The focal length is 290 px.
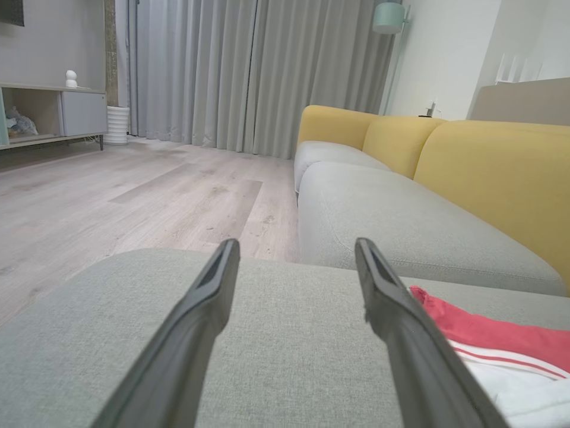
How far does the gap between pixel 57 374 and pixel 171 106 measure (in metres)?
3.682

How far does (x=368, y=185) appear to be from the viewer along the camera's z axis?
1046 mm

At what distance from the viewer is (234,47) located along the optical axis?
3252mm

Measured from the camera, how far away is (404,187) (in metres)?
1.126

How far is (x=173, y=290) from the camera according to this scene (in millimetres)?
324

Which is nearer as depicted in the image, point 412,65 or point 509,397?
point 509,397

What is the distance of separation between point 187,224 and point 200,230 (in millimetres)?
101

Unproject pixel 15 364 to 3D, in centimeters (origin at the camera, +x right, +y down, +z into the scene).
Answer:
(-21.0, 11.7, 21.8)

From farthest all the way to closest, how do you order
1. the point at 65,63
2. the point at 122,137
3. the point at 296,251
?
the point at 122,137 > the point at 65,63 > the point at 296,251

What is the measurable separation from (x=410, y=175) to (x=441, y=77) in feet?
3.102

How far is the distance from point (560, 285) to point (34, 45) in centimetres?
313.7

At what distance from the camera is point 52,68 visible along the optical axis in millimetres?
2272

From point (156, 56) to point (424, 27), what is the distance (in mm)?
2733

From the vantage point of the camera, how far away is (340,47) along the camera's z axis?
3.259 metres

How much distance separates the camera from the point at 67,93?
80.52 inches

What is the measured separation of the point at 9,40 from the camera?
1.896 metres

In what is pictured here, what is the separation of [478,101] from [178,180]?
6.306ft

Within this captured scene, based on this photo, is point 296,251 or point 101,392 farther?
point 296,251

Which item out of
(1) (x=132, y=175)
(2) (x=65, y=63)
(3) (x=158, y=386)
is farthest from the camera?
(2) (x=65, y=63)

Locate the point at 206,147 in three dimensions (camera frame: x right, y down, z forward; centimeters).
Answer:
(-93.7, -79.5, 356.8)

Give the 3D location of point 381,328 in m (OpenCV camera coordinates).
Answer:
(0.027, 0.032, 0.080)

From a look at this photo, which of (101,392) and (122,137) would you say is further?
(122,137)

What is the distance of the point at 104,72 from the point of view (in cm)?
275.2
